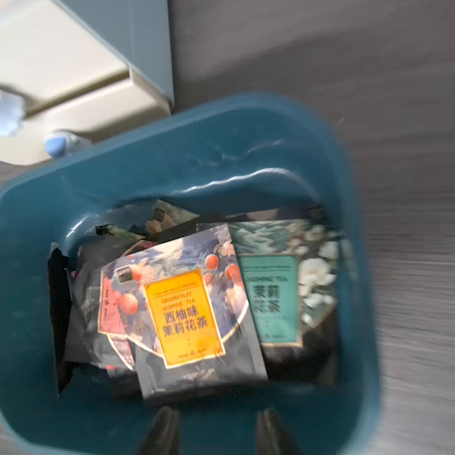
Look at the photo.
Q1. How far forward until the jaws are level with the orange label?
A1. roughly 7.3 centimeters

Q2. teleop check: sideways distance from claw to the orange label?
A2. 2.4 centimeters left

